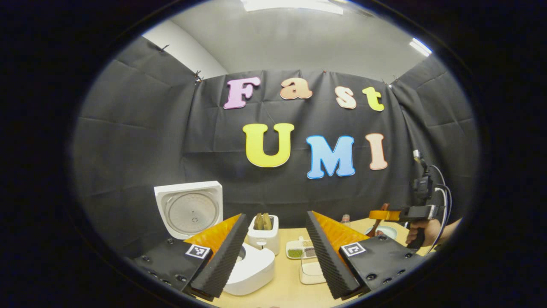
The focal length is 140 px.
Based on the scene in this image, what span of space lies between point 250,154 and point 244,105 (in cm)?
43.7

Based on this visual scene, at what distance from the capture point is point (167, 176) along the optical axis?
0.72m

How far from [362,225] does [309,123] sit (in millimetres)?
912

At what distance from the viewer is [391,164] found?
2.639 feet

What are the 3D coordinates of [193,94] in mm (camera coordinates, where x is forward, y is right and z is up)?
(960, -732, 637)

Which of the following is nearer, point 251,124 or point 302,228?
point 302,228

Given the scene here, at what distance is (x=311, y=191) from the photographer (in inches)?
34.44

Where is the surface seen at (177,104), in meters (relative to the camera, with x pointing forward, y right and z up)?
(0.802, -0.761, 0.469)

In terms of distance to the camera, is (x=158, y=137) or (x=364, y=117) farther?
(x=364, y=117)

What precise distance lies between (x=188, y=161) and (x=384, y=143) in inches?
61.52

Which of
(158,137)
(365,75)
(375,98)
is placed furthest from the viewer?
(365,75)

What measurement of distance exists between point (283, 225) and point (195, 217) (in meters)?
0.68

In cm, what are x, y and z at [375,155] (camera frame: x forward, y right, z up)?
(82.9, 77.6, 0.9)

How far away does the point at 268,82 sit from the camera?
0.97 meters

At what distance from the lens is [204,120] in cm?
95.2

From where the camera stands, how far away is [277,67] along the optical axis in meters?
2.02

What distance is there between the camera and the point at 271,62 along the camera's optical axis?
1.89 metres

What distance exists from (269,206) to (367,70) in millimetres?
2860

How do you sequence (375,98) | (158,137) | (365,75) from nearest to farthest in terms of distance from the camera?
(158,137) → (375,98) → (365,75)

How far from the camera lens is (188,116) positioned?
36.87 inches

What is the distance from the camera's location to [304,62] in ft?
5.87

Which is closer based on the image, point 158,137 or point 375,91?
point 158,137

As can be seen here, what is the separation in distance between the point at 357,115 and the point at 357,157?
1.231 ft
